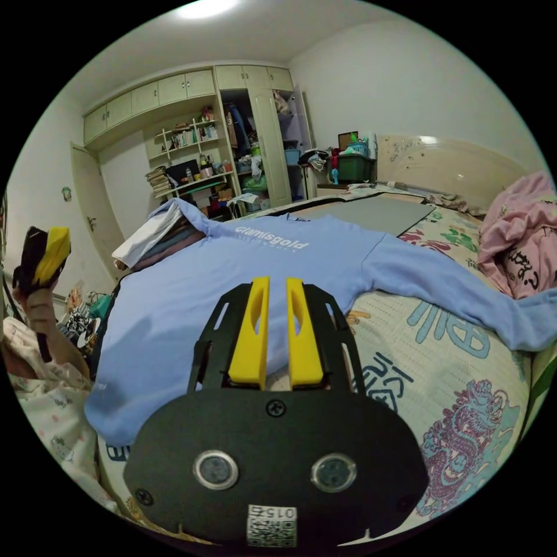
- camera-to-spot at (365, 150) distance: 2.010 m
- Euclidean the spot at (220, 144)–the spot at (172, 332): 4.394 m
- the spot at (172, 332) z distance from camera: 0.336 m
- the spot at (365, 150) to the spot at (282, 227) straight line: 2.710 m
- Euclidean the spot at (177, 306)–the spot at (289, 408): 0.451 m
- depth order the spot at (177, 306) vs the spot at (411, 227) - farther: the spot at (411, 227)
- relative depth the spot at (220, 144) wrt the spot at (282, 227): 2.132 m
